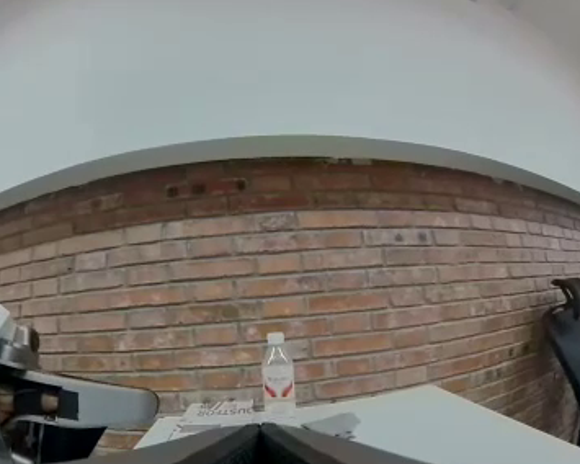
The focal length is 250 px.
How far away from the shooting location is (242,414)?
1.480ft

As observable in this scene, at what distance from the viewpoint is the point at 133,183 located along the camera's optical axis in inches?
26.41

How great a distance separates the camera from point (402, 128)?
2.222 ft

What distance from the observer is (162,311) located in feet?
1.888

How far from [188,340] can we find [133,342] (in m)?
0.162

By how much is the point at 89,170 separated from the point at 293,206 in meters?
0.572

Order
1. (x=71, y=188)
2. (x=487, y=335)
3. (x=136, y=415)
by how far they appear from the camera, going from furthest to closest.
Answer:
1. (x=487, y=335)
2. (x=71, y=188)
3. (x=136, y=415)

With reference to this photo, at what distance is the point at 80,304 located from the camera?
54.3 cm

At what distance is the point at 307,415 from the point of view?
49.5 centimetres

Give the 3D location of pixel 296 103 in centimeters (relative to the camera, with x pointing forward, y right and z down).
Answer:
(64.3, 2.1, -33.2)

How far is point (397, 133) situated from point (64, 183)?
93.8cm

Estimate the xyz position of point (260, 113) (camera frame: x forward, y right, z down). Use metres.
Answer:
(0.618, -0.067, -0.297)

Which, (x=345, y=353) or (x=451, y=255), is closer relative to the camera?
(x=345, y=353)

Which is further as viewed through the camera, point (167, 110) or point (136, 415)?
point (167, 110)

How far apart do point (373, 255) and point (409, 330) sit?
247 millimetres

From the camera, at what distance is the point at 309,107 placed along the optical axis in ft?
2.117

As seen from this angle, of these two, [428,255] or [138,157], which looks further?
[428,255]

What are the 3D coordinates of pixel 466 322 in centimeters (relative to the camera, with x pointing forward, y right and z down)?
(70.0, 59.2, 26.1)

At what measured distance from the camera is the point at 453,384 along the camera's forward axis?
63.3 centimetres

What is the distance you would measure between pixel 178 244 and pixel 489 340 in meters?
1.060

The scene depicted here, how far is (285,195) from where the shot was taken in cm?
72.0

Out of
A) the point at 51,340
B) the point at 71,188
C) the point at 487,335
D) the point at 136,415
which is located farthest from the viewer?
the point at 487,335

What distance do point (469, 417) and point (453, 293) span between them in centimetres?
40.5
